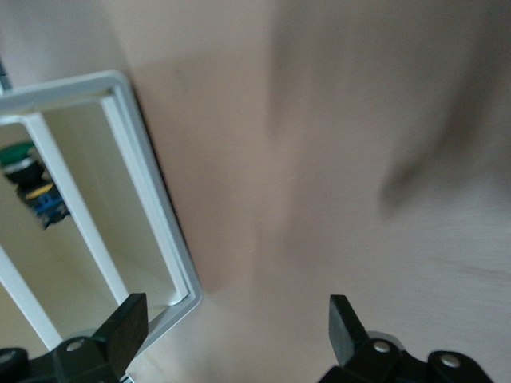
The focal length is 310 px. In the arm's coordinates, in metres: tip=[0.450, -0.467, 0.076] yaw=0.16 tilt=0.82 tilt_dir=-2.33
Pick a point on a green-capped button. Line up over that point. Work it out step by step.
Green-capped button: at (20, 163)
Where the gripper would land: (319, 235)
Error right in the picture ≈ -0.244 m
Error up in the picture ≈ 0.024 m
Picture right, in the arm's axes = (cos(yaw), sin(yaw)) = (cos(0.16), sin(0.16)) = (0.987, 0.159)
Picture up, in the arm's axes = (-sin(yaw), cos(yaw)) = (-0.159, 0.987)
Move = error right * picture right + error up * picture up = -0.244 * (0.987, 0.159) + 0.024 * (-0.159, 0.987) = (-0.245, -0.015) m
Goal = tip + move = (0.450, -0.467) + (-0.245, -0.015) = (0.205, -0.482) m
Length of the move = sqrt((-0.245)^2 + (-0.015)^2) = 0.245 m
Lined up already (within 0.02 m)? 0.245 >= 0.02, so no
